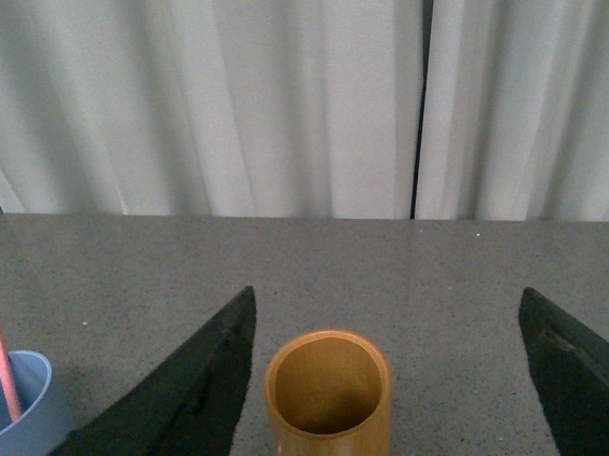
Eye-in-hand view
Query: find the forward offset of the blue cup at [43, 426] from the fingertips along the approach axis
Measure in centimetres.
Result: 10 cm
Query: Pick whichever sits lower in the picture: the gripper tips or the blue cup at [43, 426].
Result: the blue cup at [43, 426]
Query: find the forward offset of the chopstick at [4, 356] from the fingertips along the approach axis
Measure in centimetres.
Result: 13 cm
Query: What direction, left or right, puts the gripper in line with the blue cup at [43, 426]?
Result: left
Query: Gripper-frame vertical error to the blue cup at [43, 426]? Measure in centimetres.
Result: down 21 cm
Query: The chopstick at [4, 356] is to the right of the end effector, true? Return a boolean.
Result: false
